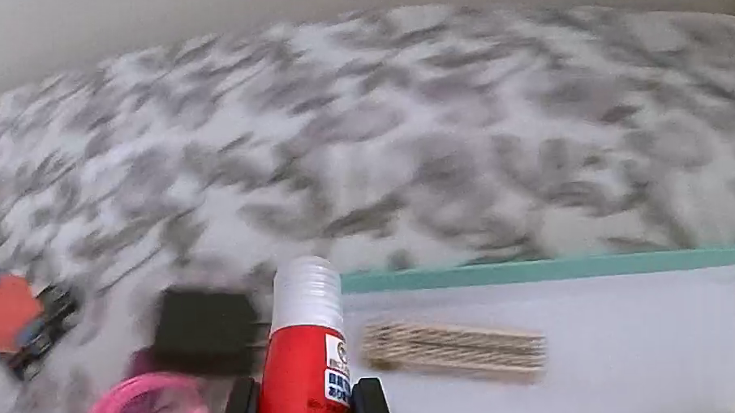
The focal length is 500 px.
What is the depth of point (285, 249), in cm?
28.6
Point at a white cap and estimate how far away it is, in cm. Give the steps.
Location: (307, 284)
Opposite edges: (274, 294), (341, 294)
Size in the image = 341 - 274 = 67 px
Real size: about 1.7 cm
Depth = focal length * real size / size in the image = 500 * 1.7 / 67 = 12.7 cm
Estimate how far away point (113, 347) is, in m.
0.286
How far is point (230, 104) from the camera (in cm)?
38.2
